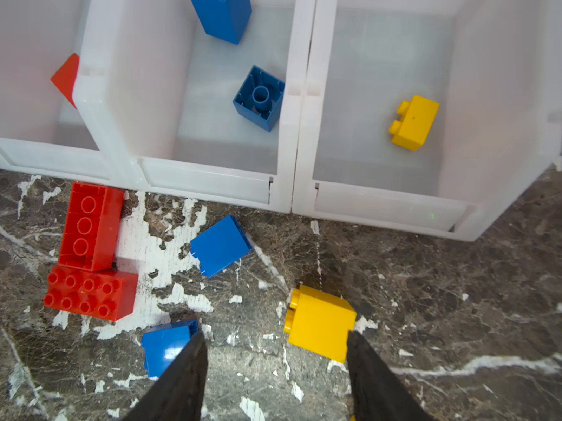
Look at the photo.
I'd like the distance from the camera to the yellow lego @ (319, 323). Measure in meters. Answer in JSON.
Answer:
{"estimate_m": 0.158}
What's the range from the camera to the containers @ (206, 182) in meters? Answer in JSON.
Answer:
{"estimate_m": 0.163}
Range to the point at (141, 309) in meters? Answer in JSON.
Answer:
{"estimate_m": 0.201}
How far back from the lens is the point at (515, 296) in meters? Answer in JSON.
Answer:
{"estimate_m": 0.180}
